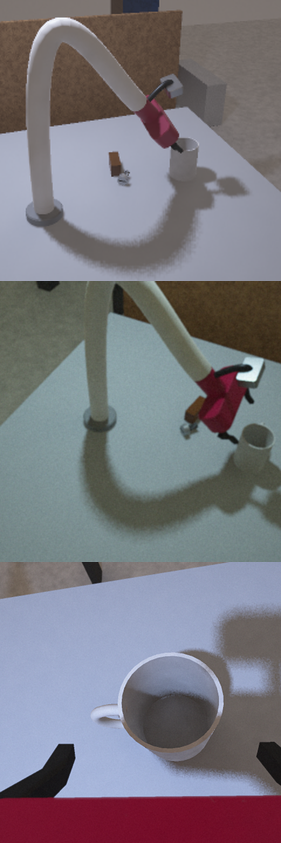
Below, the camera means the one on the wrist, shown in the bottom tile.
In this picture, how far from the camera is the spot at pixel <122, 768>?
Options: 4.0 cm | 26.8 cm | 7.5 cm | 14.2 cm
26.8 cm

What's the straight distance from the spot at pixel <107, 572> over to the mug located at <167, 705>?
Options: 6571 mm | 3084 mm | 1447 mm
1447 mm

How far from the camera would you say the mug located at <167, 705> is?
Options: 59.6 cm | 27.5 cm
27.5 cm

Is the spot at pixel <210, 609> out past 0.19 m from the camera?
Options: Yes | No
Yes

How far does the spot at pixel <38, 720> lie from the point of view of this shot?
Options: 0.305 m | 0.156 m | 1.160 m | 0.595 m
0.305 m

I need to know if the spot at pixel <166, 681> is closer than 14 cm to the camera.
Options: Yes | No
No

